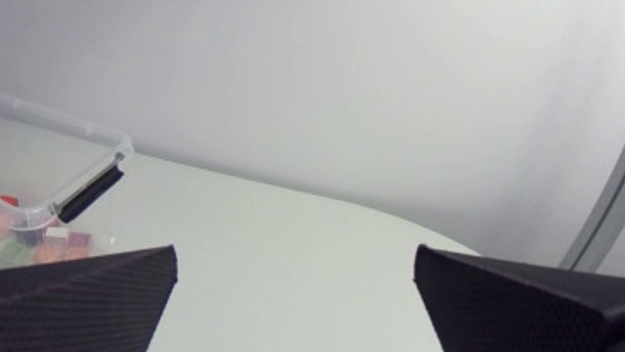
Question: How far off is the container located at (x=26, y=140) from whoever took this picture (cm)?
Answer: Estimated at 42.4 cm.

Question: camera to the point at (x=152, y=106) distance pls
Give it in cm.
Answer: The depth is 69.5 cm.

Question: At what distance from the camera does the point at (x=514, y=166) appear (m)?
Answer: 0.743 m from the camera.

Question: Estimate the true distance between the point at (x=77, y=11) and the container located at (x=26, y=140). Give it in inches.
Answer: It's about 12.9 in.

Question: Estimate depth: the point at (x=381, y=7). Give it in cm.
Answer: 60.6 cm, roughly.

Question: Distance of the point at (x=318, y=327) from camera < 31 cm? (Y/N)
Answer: N

